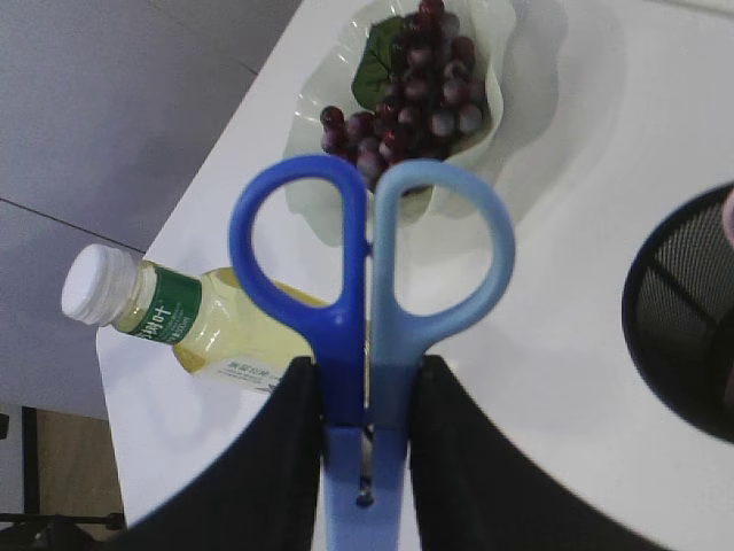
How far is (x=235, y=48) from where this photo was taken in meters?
1.024

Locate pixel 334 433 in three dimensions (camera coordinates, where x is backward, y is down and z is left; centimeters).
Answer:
(-11.4, 3.6, 0.7)

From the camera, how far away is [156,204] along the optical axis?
3.553 feet

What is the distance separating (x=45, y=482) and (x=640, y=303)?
9.127 feet

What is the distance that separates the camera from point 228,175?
0.677 m

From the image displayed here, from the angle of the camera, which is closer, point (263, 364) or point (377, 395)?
point (377, 395)

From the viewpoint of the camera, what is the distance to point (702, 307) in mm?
232

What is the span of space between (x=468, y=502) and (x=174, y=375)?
1.879 ft

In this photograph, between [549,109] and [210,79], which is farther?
[210,79]

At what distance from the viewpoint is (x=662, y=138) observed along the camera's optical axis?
31.6 cm

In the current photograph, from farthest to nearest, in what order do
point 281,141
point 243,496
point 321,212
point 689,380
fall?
point 281,141, point 321,212, point 689,380, point 243,496

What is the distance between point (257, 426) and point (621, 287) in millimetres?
263

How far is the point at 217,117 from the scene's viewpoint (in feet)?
3.500

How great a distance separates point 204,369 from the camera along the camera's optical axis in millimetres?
323

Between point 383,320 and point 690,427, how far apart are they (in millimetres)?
220

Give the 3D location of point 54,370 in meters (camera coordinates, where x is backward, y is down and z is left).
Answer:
(-1.137, 0.233, 0.630)

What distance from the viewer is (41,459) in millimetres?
2477

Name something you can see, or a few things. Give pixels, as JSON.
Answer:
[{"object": "scissors", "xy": [368, 288]}]
